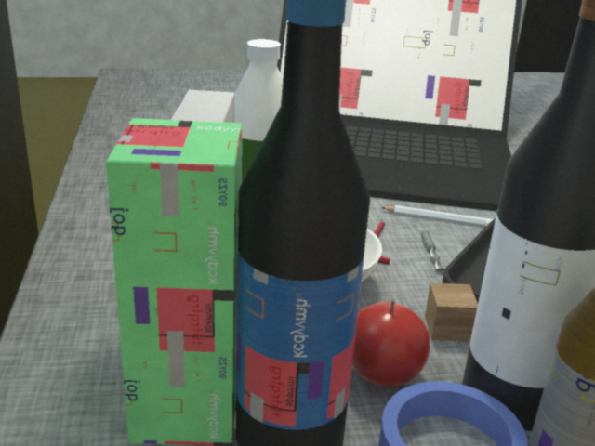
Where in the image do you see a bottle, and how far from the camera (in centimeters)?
(300, 250), 37.6 centimeters

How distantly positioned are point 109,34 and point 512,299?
3.371 m

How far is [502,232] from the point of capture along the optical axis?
1.506ft

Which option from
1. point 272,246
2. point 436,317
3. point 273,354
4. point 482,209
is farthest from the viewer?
point 482,209

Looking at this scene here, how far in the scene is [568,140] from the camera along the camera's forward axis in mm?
416

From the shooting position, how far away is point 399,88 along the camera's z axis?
1039mm

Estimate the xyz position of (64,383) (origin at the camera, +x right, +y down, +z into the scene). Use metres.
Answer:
(-0.175, 0.120, 0.521)

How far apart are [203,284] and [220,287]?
0.42 inches

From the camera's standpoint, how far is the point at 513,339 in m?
0.472

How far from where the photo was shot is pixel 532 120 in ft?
3.720

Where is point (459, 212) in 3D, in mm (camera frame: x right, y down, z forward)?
(190, -13, 816)

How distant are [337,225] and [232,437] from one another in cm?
19.3

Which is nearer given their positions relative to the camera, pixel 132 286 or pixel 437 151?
pixel 132 286

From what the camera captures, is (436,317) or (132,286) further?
(436,317)

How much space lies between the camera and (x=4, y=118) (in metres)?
1.177

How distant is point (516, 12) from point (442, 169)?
30.7 centimetres

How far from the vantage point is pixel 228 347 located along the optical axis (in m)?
0.435

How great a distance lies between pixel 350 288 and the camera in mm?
402

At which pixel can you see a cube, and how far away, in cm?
[451,311], 57.9 cm
